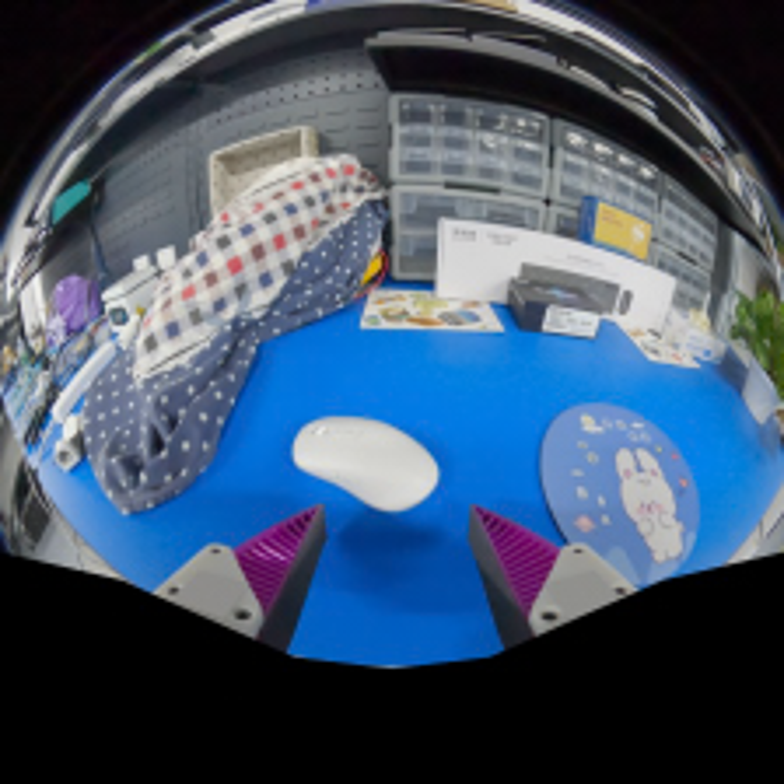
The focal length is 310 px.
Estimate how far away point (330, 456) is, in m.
0.230
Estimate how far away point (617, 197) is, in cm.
36.9
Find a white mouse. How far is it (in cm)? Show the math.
Location: (372, 460)
Edge pixels: (349, 491), (386, 423)
Size in pixels = sqrt((386 - 349)^2 + (491 - 423)^2) = 77 px
True size ≈ 6.1 cm
Distance from the camera = focal length * true size / size in pixels = 310 * 6.1 / 77 = 24.6 cm
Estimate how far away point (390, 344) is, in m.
0.392
